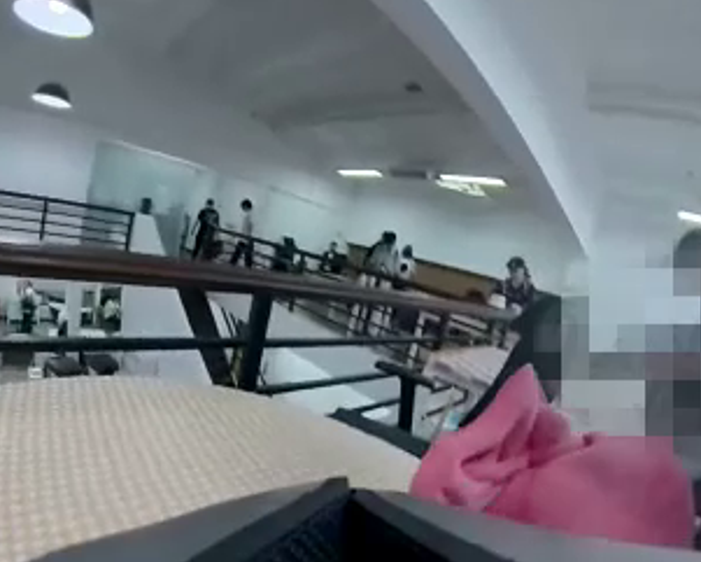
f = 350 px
Input: Range to the surface at column 292, row 427 in meters?
Output: ~0.7 metres.
Input: What's the distance from my viewpoint to the surface at column 641, row 169 in meters?
Output: ~4.8 metres.
Input: Tell me how far into the scene the surface at column 611, row 101 sits, measured from the camera. (in meters)
Output: ~3.6 metres.
Input: Please tell me the depth of the surface at column 595, row 66 as seen from the camera. (in meters)
Output: ~3.2 metres.
